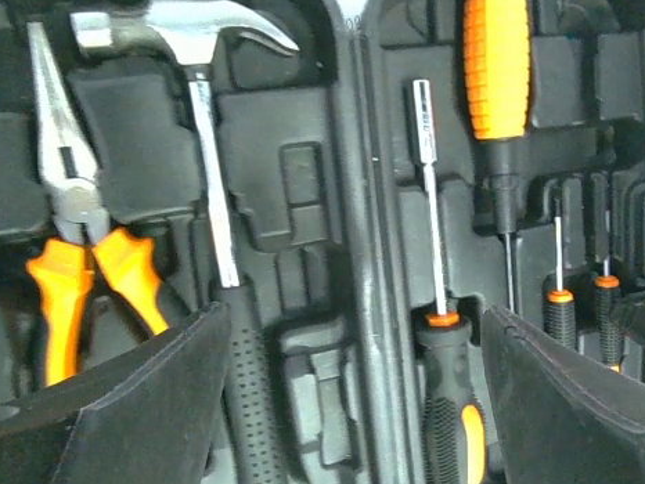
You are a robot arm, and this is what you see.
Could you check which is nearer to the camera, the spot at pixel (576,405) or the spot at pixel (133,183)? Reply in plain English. The nearer to the camera, of the spot at pixel (576,405) and the spot at pixel (133,183), is the spot at pixel (576,405).
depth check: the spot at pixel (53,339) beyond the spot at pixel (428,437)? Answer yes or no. no
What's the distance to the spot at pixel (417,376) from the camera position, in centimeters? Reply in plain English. The photo places the spot at pixel (417,376) at a depth of 23.2 centimeters.
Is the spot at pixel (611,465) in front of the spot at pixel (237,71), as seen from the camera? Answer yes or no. yes
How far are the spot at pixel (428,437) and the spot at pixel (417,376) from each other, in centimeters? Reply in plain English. Going straight from the spot at pixel (428,437) to the spot at pixel (417,376) covers 3.2 centimeters.
